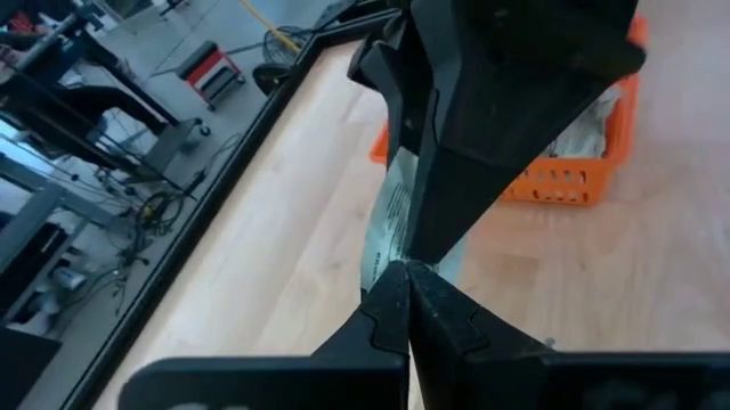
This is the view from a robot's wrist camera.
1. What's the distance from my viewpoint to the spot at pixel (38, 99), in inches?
82.7in
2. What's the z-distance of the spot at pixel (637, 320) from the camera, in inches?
7.1in
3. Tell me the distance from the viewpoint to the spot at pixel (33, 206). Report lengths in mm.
2016mm
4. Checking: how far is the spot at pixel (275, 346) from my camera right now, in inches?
11.0in
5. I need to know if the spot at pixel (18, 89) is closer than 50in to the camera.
no
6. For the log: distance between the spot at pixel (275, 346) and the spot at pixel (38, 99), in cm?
268.1cm
